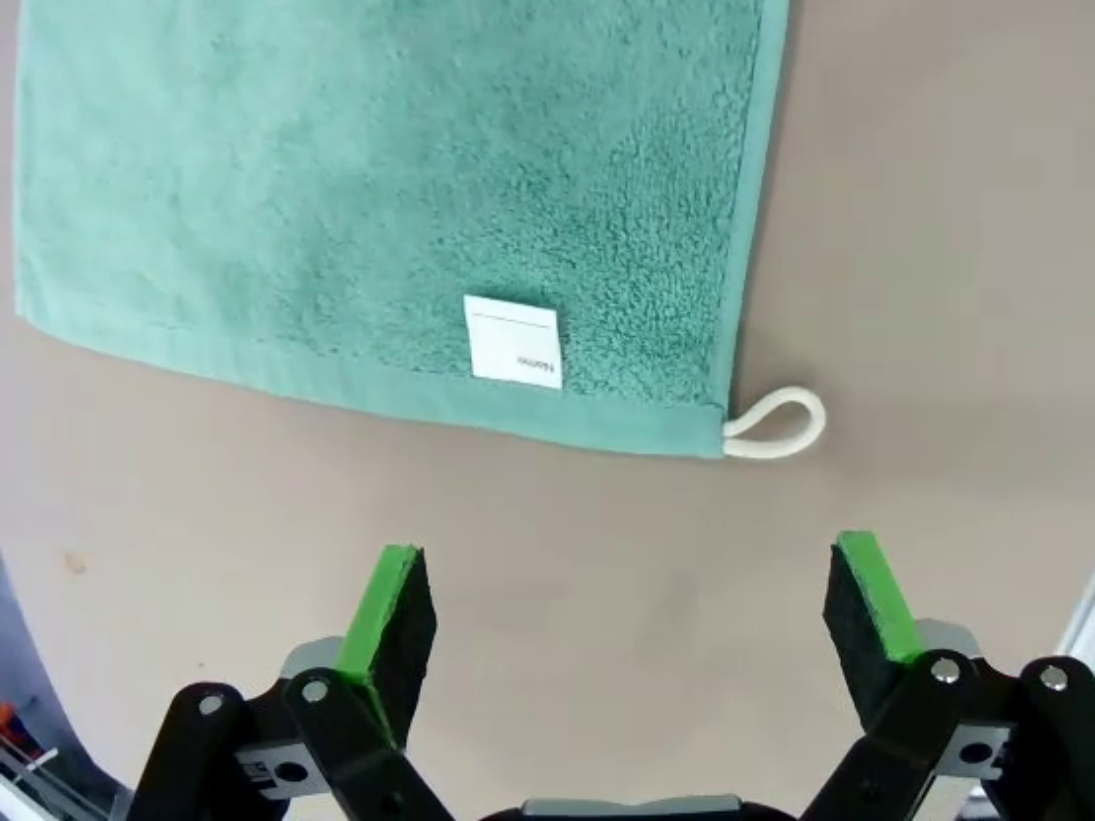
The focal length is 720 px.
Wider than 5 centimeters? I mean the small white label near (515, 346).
Nope

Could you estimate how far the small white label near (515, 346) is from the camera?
23.0 centimeters

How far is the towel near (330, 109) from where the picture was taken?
21.5 centimeters

